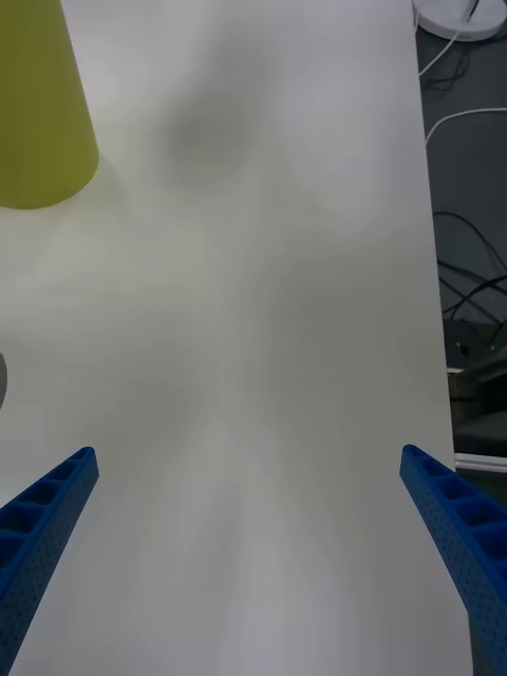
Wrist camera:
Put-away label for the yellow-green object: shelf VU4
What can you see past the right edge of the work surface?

There is a dark area with black and white cables running through it.

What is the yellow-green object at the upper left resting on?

the white tabletop

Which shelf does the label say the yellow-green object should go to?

The label says it should go to shelf VU4.

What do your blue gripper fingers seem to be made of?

They seem to be made of plastic or a rubbery material.

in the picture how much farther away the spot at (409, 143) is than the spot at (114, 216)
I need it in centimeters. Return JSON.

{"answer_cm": 7.9}

